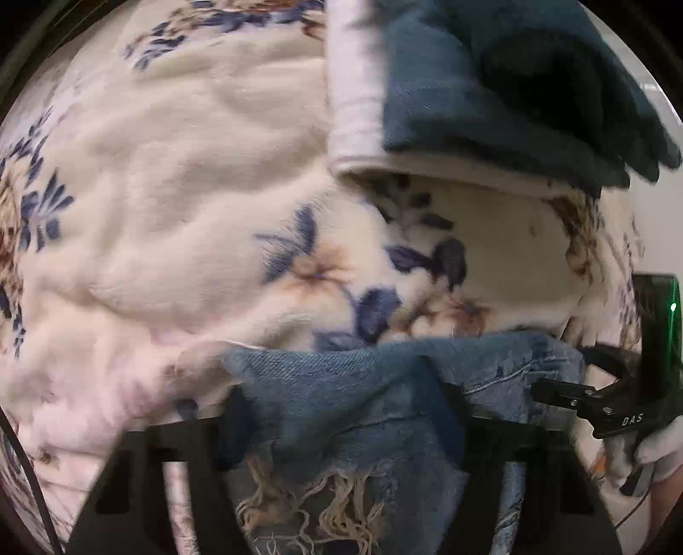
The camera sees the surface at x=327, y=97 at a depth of 7 in.
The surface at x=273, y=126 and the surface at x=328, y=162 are 2 in apart.
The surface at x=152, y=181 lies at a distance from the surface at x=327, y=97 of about 6 in.
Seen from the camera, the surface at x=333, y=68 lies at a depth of 7 in.
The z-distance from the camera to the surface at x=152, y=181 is 6 in.
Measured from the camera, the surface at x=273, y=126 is 7 in away.
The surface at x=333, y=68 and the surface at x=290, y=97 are 2 in apart.
